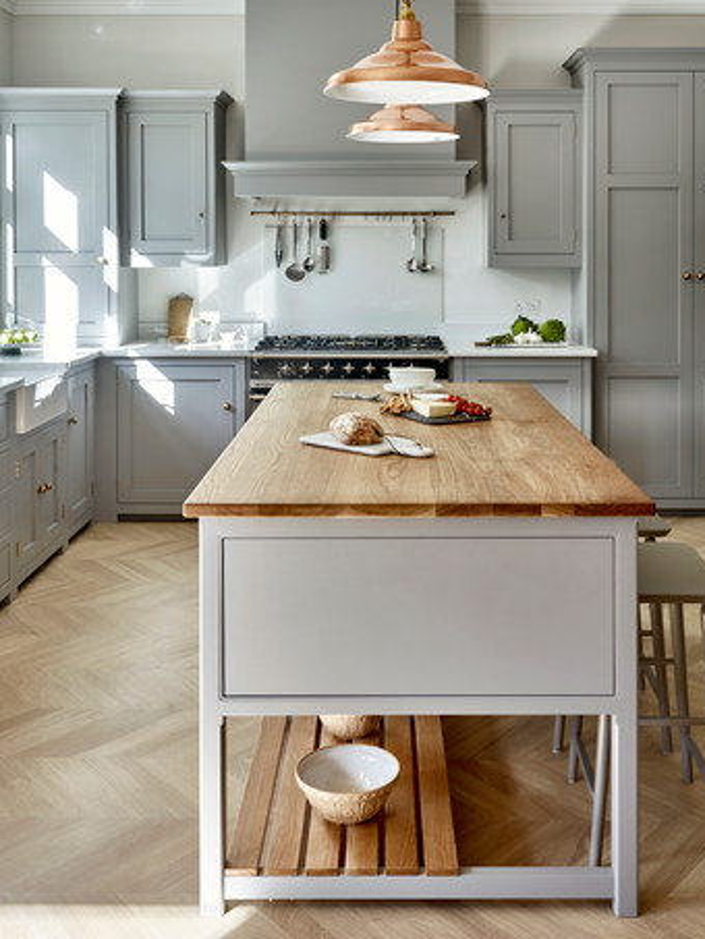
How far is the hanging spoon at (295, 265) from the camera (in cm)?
649.2
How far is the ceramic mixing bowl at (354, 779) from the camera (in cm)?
257.0
